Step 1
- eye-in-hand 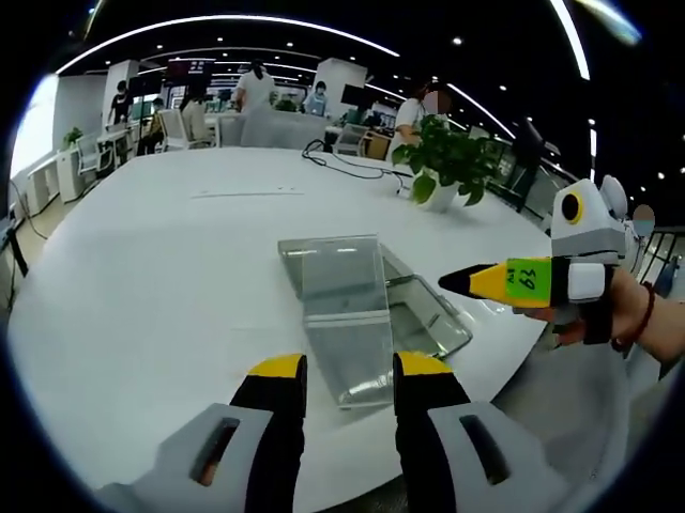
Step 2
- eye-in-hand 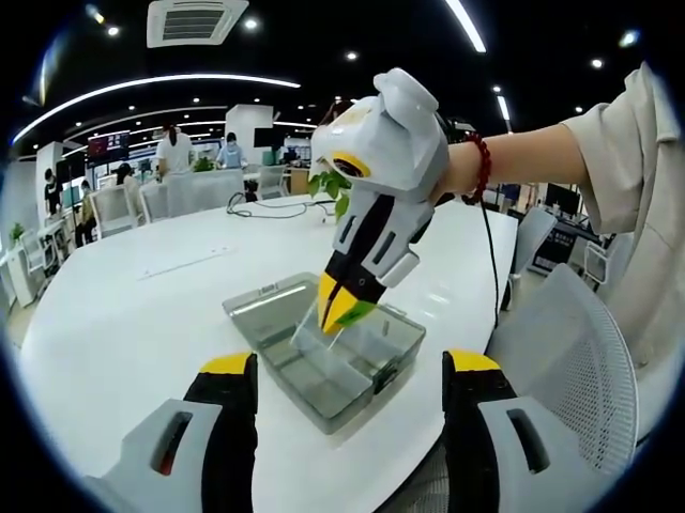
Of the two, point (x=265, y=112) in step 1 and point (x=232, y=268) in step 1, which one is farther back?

point (x=265, y=112) in step 1

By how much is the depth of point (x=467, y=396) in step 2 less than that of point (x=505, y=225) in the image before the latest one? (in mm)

844 mm

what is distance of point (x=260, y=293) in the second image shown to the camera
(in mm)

328 mm

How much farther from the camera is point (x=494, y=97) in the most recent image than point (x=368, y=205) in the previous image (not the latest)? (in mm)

2506 mm

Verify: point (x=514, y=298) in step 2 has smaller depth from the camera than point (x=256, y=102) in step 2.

yes

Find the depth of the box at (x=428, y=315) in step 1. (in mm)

275 mm

